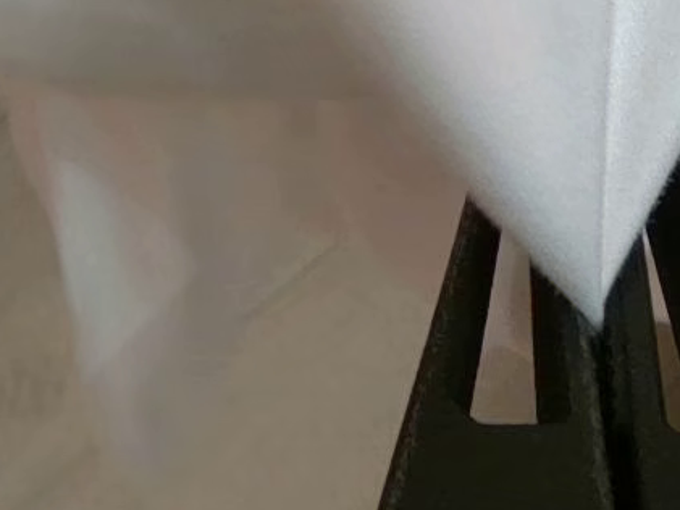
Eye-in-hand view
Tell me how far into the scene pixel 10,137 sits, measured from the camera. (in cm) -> 64.8 cm.
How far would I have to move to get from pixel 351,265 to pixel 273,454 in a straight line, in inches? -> 4.8 in.
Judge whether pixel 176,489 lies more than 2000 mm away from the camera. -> No.
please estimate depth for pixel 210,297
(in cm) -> 65.0 cm.
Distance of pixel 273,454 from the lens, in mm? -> 661 mm.
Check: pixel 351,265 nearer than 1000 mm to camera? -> Yes.
